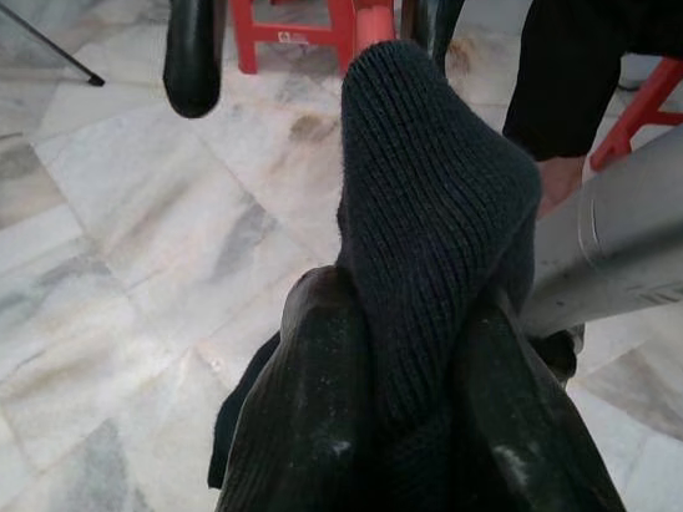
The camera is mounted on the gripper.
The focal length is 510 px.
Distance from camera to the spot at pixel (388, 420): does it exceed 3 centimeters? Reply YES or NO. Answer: YES
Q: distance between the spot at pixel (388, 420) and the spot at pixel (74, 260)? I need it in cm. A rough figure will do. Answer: 112 centimeters
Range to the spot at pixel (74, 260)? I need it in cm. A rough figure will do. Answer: 103 centimeters
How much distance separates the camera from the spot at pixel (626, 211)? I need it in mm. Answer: 309 millimeters
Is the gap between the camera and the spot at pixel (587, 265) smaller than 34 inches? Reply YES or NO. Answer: YES
